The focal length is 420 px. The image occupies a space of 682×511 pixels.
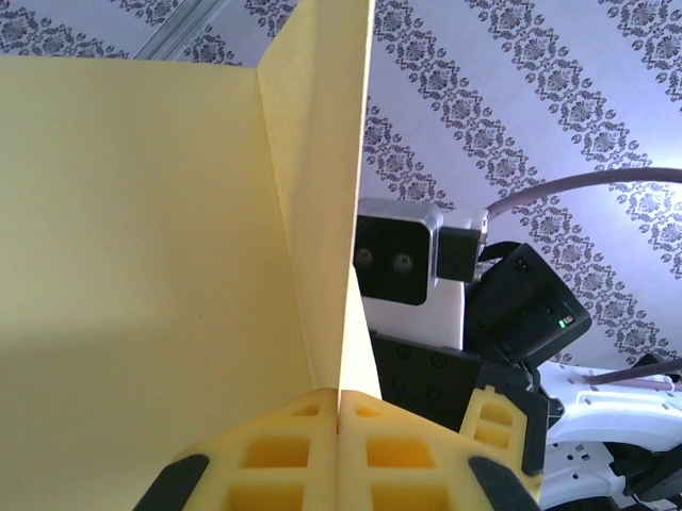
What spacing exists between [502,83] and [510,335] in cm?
45.5

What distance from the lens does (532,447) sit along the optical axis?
0.13m

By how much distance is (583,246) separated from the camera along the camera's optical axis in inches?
22.61

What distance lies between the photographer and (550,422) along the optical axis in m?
0.30

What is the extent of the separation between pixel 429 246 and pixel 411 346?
0.153ft

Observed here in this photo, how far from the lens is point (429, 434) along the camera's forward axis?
0.233ft

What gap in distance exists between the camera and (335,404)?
0.271 feet

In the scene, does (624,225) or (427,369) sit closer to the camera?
(427,369)

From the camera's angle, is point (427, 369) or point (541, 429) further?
point (427, 369)

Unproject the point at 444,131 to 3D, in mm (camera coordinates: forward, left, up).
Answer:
(595, -158, 182)

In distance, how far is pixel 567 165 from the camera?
563 millimetres

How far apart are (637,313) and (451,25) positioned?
0.47m

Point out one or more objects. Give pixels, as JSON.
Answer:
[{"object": "plane", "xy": [139, 234]}]

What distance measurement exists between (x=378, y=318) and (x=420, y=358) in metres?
0.03

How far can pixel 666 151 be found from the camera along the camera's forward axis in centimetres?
53.3

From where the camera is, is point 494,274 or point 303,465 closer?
point 303,465

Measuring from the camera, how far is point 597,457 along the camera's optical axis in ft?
1.34

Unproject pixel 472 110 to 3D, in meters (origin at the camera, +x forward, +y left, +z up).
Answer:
(0.583, -0.194, 0.208)
